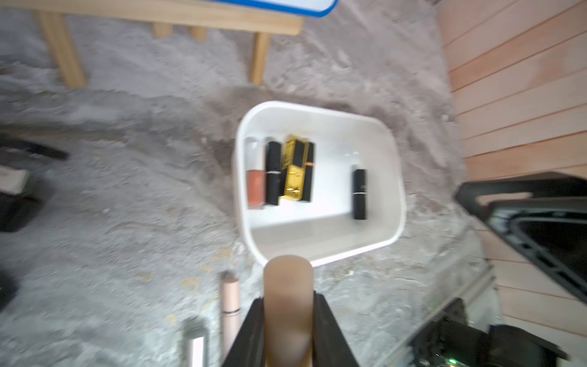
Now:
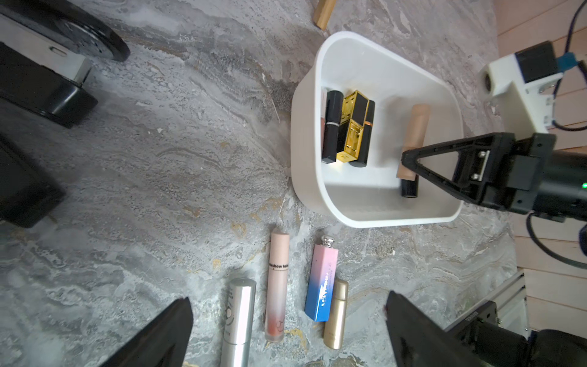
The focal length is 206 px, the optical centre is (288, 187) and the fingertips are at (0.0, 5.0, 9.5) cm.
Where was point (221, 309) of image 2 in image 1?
[180, 359]
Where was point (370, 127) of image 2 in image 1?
[311, 166]
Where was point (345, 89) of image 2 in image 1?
[286, 135]
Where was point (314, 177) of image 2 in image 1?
[243, 231]
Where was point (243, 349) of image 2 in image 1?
out of view
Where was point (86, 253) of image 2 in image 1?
[43, 334]
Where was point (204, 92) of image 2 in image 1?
[147, 167]
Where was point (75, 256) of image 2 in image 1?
[34, 339]
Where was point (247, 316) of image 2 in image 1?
[201, 363]
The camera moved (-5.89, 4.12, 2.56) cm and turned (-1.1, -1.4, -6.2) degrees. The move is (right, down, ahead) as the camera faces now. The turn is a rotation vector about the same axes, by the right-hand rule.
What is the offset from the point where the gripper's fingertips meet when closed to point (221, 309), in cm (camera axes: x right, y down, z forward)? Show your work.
Same point in image 1: (180, 359)
Lens distortion: small
Corrected for the turn = (180, 359) rotated by (1.1, 1.4, 6.2) degrees = (171, 338)
Shift in x = 171 − 221 = -50 px
Pixels from centre = 171 − 288 = -117 px
Depth = (focal length × move right − pixels from centre × move ahead) / shift = (206 × (-5.89) − (-117) × 2.56) / (-50) = (-1213.34 − (-299.52)) / (-50) = -913.82 / (-50) = 18.3 cm
Right of the camera ≈ -5.9 cm
Down from the camera ≈ 10.2 cm
From the fingertips = (right, down, depth) − fingertips = (-5.9, 10.2, 18.3) − (0.0, 5.0, 9.5) = (-5.9, 5.2, 8.8) cm
Between the fingers? no
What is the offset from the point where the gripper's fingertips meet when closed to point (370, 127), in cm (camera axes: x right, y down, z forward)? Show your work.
Same point in image 1: (311, 166)
Lens distortion: small
Corrected for the turn = (311, 166) rotated by (1.1, 1.4, 6.2) degrees = (319, 165)
Shift in x = 319 − 370 = -51 px
Pixels from centre = 319 − 288 = 31 px
Depth = (focal length × move right − pixels from centre × move ahead) / shift = (206 × (-5.89) − 31 × 2.56) / (-51) = (-1213.34 − 79.36) / (-51) = -1292.7 / (-51) = 25.3 cm
Right of the camera ≈ 10.1 cm
Down from the camera ≈ -7.0 cm
From the fingertips = (right, down, depth) − fingertips = (10.1, -7.0, 25.3) − (0.0, 5.0, 9.5) = (10.1, -12.0, 15.8) cm
Between the fingers? no
